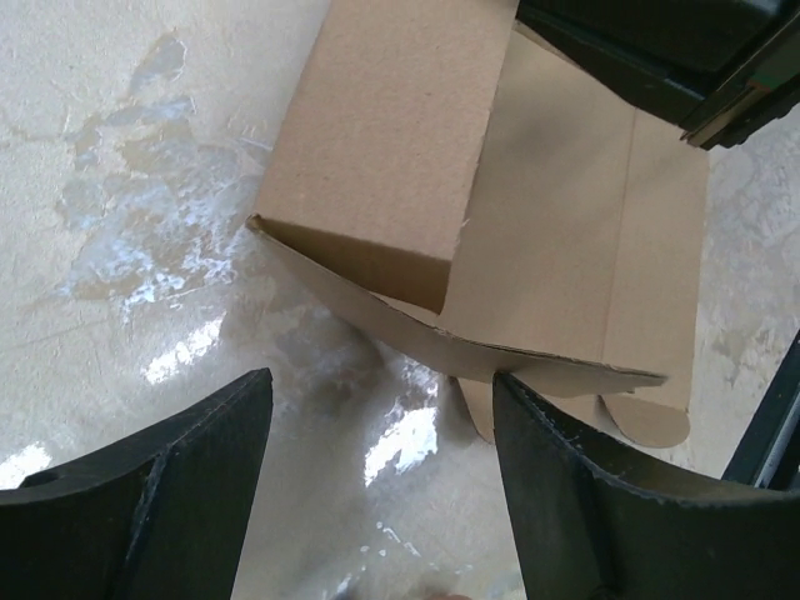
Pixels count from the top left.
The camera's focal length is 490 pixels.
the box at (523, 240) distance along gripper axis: 109 mm
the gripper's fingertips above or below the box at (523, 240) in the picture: below
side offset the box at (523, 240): 68 mm right
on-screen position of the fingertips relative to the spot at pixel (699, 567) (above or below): above
